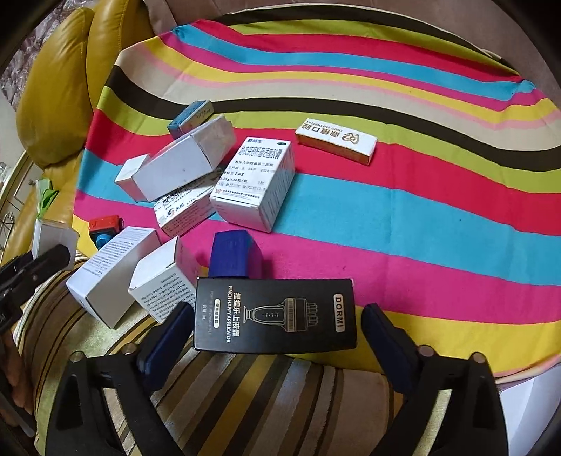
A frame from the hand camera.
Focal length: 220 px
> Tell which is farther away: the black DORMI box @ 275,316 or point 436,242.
Point 436,242.
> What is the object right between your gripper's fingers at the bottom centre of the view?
A black box with printing on it
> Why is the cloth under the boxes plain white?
It isn't; it has colourful stripes.
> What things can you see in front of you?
I can see a black printed box held between gripper fingers, several small white boxes, a dark blue box and a small red toy-like item on striped fabric.
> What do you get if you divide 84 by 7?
12
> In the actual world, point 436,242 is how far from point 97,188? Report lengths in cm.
Estimated: 44.2 cm.
